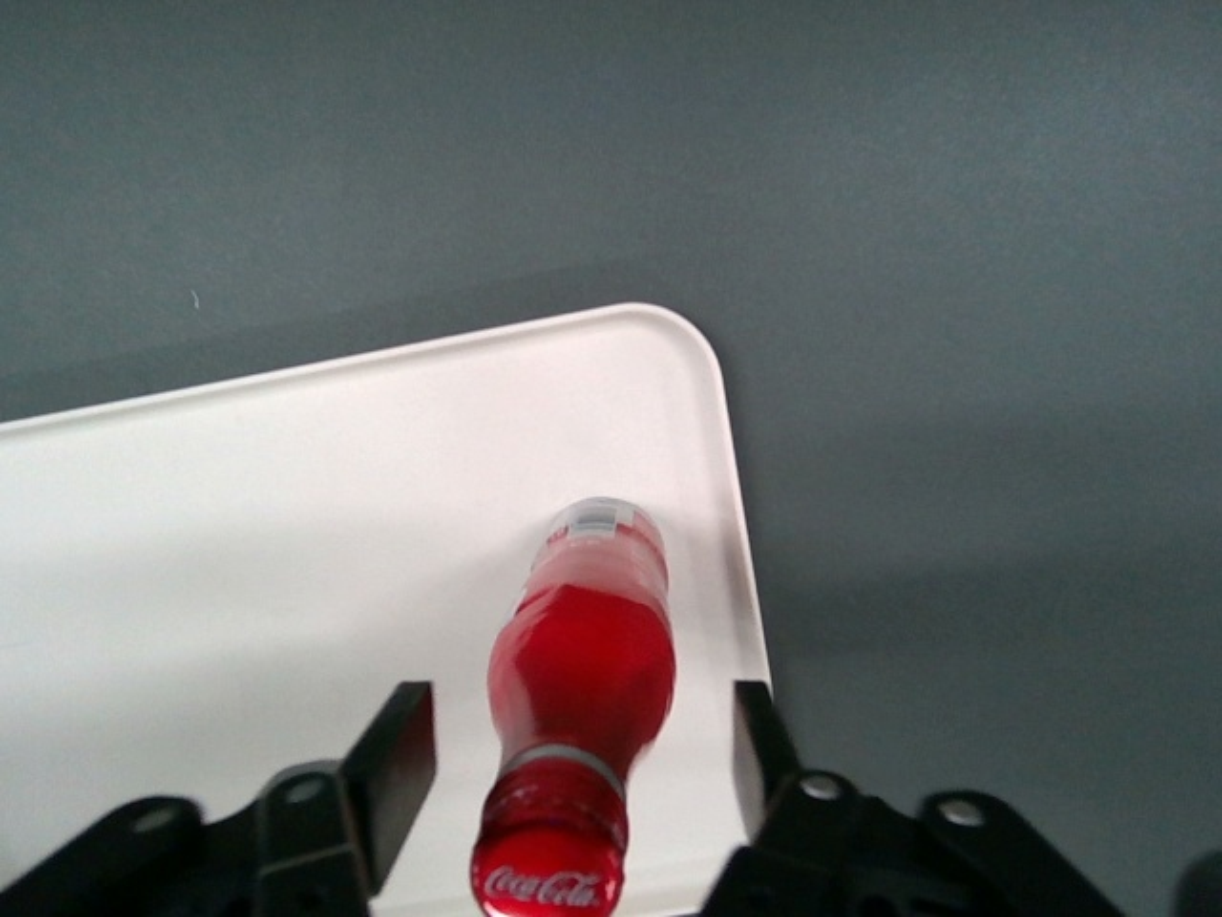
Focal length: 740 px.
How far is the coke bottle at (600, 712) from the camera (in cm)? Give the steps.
Real size ≈ 4.2 cm
Edge pixels: (491, 702), (665, 718)
Size in the image = √((665 − 491)² + (718 − 702)²) = 175 px
Depth = focal length × real size / size in the image = 740 × 4.2 / 175 = 17.8 cm
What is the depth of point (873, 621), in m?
0.311
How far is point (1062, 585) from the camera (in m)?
0.308
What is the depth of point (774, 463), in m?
0.300
